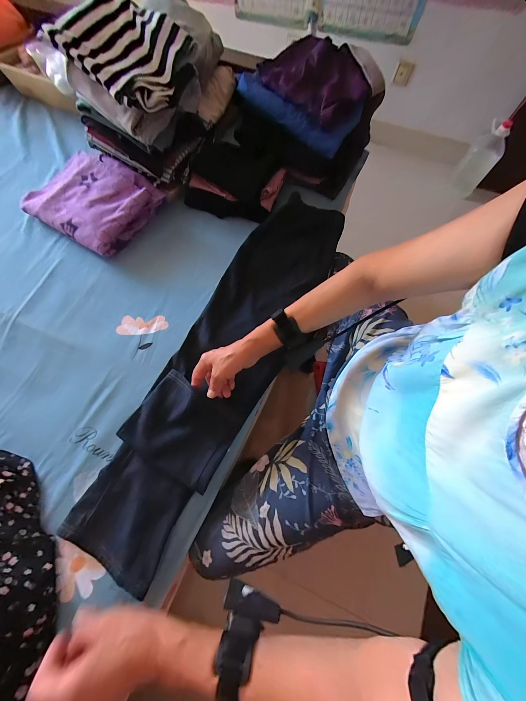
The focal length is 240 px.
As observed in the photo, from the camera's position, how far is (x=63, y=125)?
77.1 cm

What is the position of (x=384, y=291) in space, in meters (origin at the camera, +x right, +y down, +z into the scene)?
(0.164, -0.079, 0.326)

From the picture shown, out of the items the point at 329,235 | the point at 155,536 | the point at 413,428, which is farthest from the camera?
the point at 329,235

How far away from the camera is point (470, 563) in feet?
0.580

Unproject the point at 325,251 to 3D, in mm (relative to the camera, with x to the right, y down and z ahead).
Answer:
(162, -260, 635)

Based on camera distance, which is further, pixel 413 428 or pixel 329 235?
pixel 329 235

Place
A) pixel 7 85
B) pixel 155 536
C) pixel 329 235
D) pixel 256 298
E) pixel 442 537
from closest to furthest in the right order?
1. pixel 442 537
2. pixel 155 536
3. pixel 256 298
4. pixel 329 235
5. pixel 7 85

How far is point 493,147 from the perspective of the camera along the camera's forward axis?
1.238 metres

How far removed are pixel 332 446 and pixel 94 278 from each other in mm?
647

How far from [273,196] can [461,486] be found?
673 millimetres

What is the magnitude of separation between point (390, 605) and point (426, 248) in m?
1.101

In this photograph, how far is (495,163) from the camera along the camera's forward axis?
1278 millimetres

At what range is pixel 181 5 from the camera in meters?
0.602

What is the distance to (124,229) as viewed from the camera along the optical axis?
59.6 centimetres

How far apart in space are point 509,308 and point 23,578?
0.693 metres

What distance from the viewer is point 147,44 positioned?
0.478 meters

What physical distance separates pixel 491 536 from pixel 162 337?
0.565 metres

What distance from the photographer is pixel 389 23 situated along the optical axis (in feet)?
3.738

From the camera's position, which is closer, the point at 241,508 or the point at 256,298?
the point at 241,508

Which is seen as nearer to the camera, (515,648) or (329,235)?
(515,648)

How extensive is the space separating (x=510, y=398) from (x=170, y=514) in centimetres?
49.1

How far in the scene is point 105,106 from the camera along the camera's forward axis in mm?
522

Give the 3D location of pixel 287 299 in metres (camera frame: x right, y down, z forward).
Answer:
(0.057, -0.118, 0.570)
